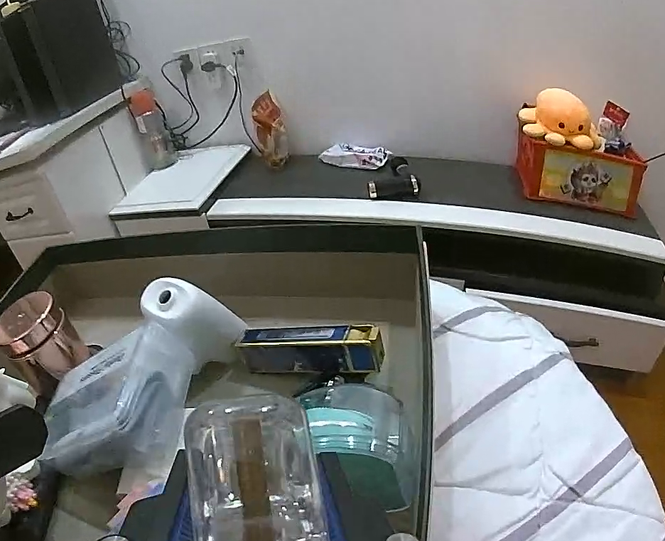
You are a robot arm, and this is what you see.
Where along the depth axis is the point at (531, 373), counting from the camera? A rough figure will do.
roughly 230mm
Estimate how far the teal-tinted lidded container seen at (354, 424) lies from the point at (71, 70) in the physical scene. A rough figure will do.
roughly 1265mm
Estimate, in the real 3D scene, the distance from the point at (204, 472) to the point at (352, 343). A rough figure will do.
roughly 135mm
